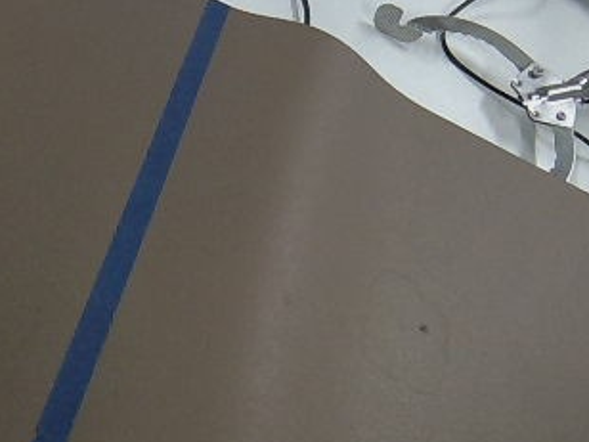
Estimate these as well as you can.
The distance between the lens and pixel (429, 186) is 39.4 cm.
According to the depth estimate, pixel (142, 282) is 30.5 cm from the camera.
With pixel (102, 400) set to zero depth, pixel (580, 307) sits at 12.2 cm.
